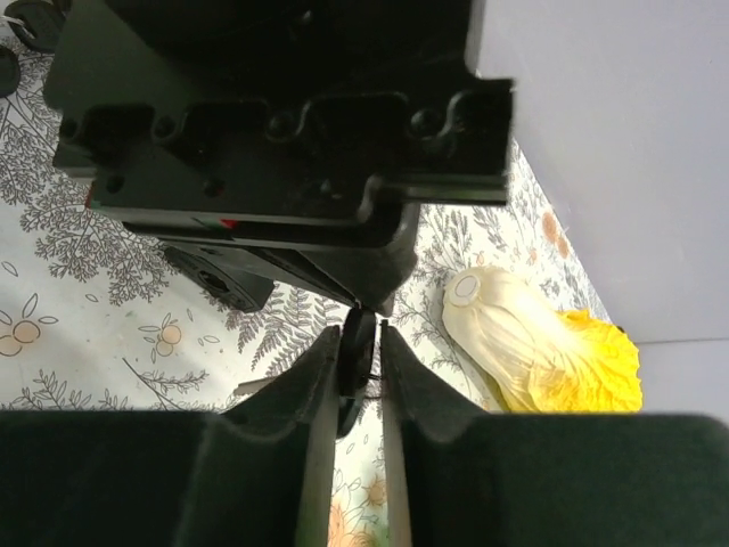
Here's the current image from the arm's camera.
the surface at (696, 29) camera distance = 409 mm
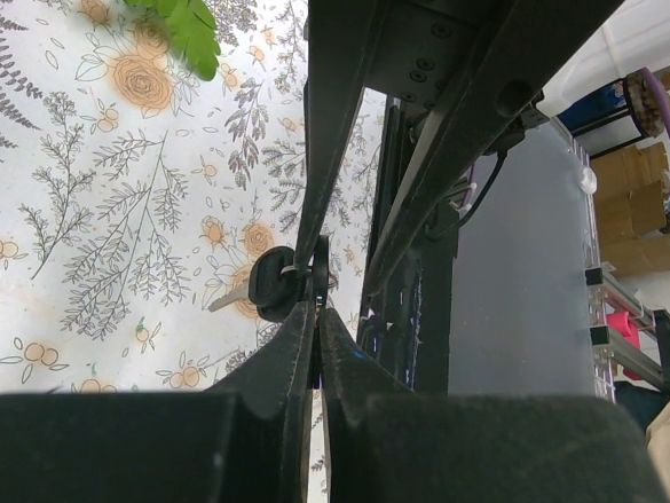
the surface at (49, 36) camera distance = 284 mm
